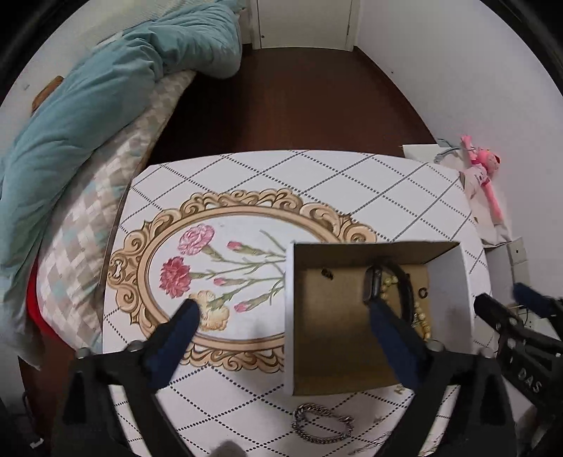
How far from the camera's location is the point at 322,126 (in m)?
0.919

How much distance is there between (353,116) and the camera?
0.954 m

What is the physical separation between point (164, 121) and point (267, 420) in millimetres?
585

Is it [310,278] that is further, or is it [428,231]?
[428,231]

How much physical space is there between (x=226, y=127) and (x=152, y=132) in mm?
648

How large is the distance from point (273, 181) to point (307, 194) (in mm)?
46

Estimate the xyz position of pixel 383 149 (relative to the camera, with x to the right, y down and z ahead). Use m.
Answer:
(0.470, -0.422, 0.875)

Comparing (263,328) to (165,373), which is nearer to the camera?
(165,373)

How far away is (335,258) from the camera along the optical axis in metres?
0.194

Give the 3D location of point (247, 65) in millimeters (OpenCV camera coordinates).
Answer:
(-272, -1301, 1213)

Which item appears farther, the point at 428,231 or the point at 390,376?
the point at 428,231

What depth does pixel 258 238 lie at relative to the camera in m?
0.240

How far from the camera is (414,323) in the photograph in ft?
0.639

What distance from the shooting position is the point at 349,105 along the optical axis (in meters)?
0.989

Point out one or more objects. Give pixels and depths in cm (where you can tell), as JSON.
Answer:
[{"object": "black wristband", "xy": [373, 285], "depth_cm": 18.8}, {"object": "white diamond-patterned cloth", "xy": [317, 186], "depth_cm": 26.4}, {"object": "silver chain bracelet", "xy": [322, 424]}]

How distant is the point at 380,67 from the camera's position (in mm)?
1084

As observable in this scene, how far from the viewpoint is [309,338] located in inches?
7.81

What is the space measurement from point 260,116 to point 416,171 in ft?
2.947
